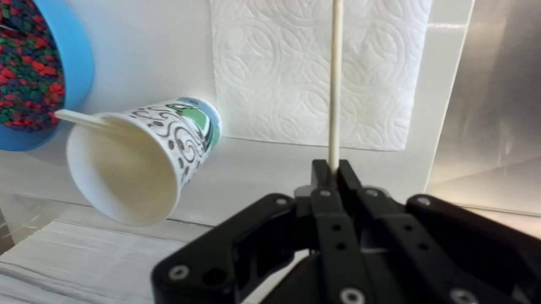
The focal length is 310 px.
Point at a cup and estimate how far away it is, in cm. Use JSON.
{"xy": [132, 171], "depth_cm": 25.5}
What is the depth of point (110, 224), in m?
0.40
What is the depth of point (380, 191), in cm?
13.0
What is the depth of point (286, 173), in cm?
32.0
